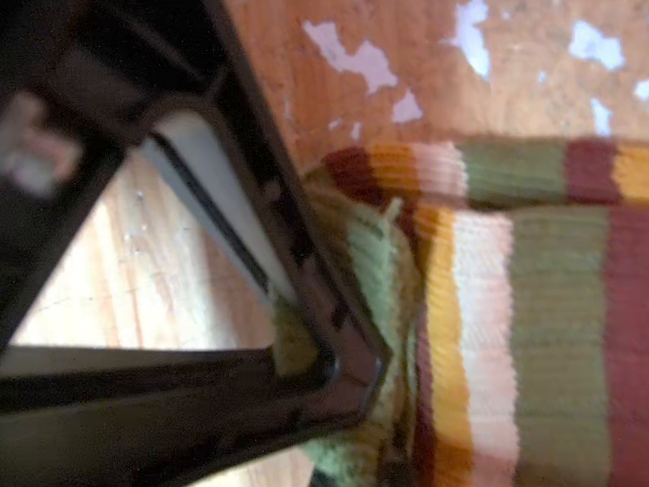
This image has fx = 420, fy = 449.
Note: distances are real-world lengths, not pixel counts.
What's the spatial distance between the spot at column 601, row 58 and the spot at column 606, row 423? Roughly is fine. 6 cm
Could you work out the distance between the spot at column 298, row 111 and the spot at column 407, row 434? Roughly is fine. 7 cm
how far between the spot at column 558, row 439 and the spot at column 542, row 159
Roughly is fine. 5 cm
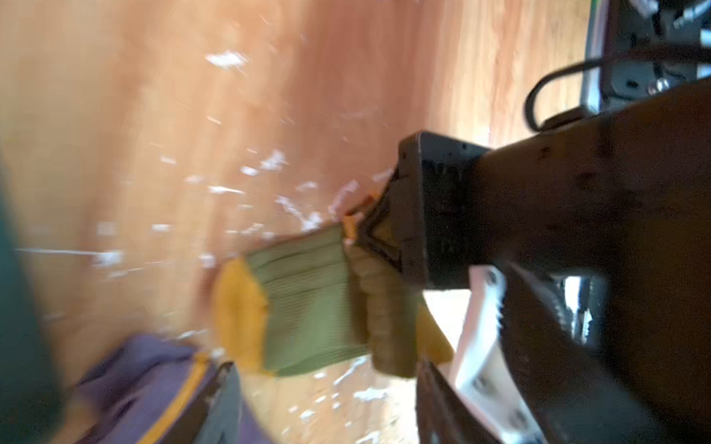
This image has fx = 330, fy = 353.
What's the spatial distance between the spot at column 247, row 260 and the spot at column 120, row 372? Roughly is fine. 11 cm
Could you work out the distance between the spot at column 154, row 76 and the spot at column 10, row 249? Roughly is fine. 16 cm
how far between the spot at column 232, row 249 and the spot at column 10, row 188
Roughly is fine. 19 cm
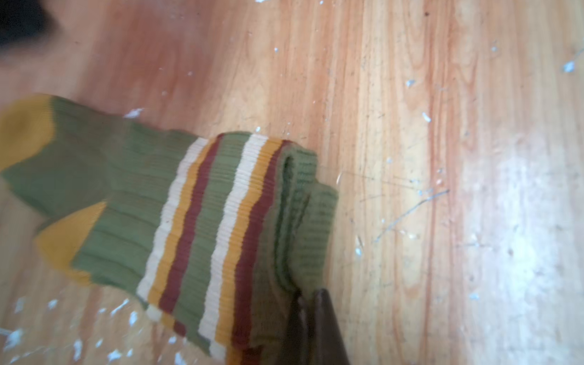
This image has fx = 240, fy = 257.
What's the spatial distance between the spot at column 87, row 12 and the spot at column 436, row 181? Roughly is fine. 40 cm
Could you work out the distance between the spot at column 56, row 198 and the spot at column 524, row 286? Roughly is fine. 30 cm
how far between the spot at column 464, row 362 and the spot at column 129, row 310
Roughly is fine. 18 cm
